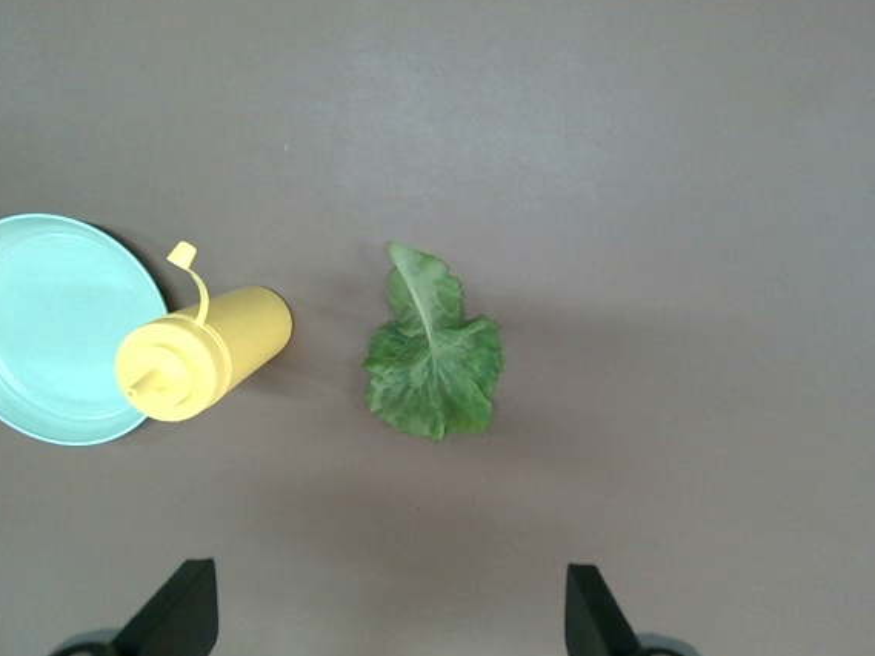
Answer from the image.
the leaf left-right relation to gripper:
right
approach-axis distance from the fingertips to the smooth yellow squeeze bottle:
8 inches
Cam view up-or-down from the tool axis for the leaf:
up
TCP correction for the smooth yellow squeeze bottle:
left 5 inches and up 2 inches
